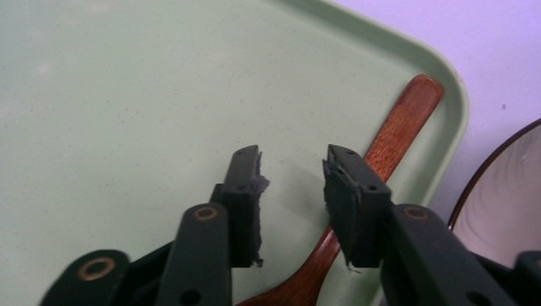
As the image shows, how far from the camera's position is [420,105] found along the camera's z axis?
0.129 metres

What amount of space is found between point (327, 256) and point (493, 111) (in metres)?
0.109

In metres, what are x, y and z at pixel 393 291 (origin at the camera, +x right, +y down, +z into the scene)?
(0.029, 0.032, 0.064)

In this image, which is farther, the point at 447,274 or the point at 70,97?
the point at 70,97

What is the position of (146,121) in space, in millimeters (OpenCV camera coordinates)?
(-63, -16, 142)

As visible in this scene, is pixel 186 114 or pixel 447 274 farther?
pixel 186 114

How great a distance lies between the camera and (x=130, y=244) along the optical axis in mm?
124

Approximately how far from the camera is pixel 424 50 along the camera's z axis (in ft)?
0.440

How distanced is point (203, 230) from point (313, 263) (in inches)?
2.51

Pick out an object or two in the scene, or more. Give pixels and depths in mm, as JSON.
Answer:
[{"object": "green tray", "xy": [128, 96], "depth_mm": 147}]

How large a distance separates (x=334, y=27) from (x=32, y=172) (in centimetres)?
17.3

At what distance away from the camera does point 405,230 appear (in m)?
0.061

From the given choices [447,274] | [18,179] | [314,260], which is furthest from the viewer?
[18,179]

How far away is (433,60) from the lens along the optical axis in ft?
0.436

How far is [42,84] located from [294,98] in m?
0.139

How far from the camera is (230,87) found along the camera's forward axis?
0.475 ft

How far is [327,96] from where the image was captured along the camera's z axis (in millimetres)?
140

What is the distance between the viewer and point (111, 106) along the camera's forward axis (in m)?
0.146
